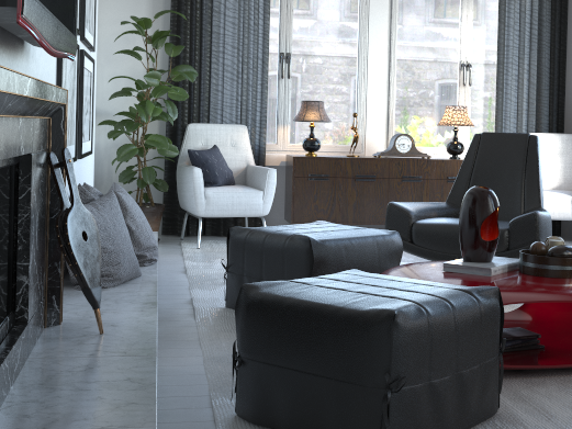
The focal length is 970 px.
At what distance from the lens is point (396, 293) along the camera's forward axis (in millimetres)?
2640

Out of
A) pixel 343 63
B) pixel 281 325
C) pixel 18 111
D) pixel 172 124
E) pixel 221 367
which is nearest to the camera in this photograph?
pixel 18 111

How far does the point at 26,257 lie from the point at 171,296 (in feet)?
6.37

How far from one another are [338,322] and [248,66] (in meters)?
4.86

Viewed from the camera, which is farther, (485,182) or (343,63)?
(343,63)

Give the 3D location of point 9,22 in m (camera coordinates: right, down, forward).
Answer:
(-0.60, -0.42, 2.15)

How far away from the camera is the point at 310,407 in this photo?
256 cm

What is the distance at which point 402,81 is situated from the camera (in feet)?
24.4

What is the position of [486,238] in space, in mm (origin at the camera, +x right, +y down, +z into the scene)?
(761, 93, 3650)

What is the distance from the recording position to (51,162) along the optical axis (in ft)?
10.3

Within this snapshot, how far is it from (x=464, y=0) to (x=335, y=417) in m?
5.52

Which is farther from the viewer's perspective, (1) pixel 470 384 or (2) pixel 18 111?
(1) pixel 470 384

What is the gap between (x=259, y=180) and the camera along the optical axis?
21.9 ft

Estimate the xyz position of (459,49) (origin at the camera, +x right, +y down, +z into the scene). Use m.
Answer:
(1.35, -1.28, 7.45)

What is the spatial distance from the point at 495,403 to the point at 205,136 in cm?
446

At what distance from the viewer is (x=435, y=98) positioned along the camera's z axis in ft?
24.5

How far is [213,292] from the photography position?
4.81m

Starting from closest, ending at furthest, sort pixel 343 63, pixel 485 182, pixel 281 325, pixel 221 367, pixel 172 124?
pixel 281 325 < pixel 221 367 < pixel 485 182 < pixel 172 124 < pixel 343 63

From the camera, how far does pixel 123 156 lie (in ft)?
21.0

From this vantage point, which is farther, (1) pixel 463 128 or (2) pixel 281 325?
(1) pixel 463 128

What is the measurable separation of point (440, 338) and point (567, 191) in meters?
4.84

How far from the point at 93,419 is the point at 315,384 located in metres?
0.57

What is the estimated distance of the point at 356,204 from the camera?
695 centimetres
